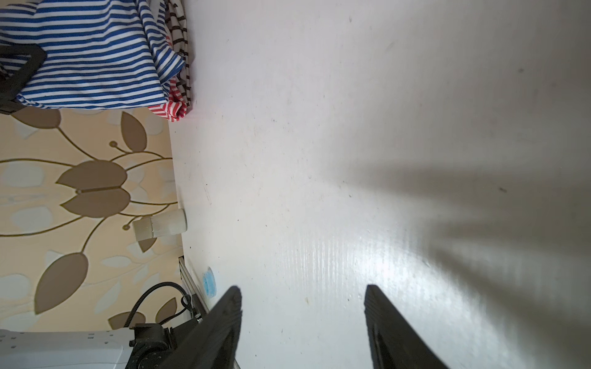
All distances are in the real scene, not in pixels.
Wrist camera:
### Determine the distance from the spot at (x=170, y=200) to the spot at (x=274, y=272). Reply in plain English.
Close to 653 millimeters.

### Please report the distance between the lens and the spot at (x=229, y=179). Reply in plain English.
Looks like 271 millimeters.

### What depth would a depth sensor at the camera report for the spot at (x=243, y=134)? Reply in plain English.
It's 229 millimeters away.

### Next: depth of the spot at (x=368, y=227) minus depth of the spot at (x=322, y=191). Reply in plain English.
Roughly -25 millimeters.

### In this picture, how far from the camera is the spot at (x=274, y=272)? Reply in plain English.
214 millimeters or so.

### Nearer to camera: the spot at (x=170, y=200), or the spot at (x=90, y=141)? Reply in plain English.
The spot at (x=90, y=141).

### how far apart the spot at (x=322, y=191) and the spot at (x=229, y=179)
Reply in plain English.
About 164 millimeters apart.

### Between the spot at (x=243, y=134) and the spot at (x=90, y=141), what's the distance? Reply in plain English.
Best guess: 631 millimeters.

